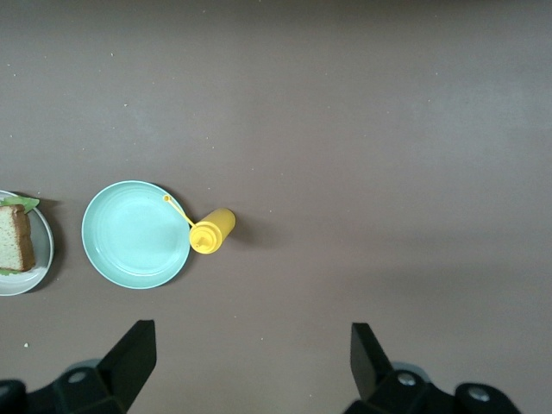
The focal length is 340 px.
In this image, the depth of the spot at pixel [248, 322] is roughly 63.7 cm.
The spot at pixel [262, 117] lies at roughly 58.4 cm from the camera.
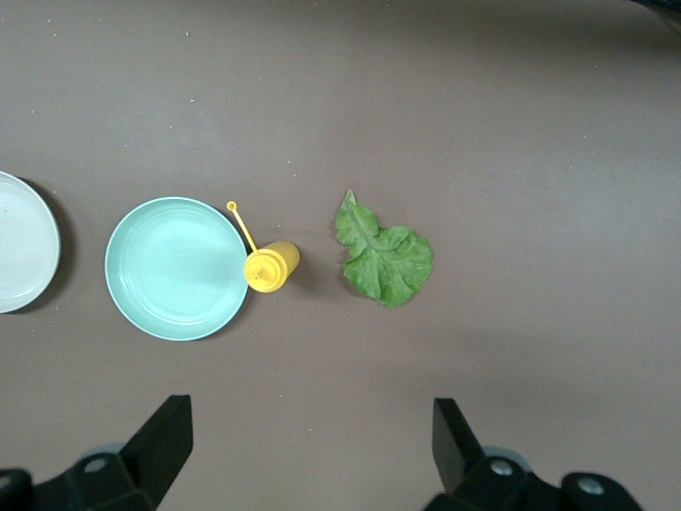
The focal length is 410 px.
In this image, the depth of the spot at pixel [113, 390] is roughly 60.3 cm.
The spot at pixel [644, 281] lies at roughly 59.1 cm from the camera.
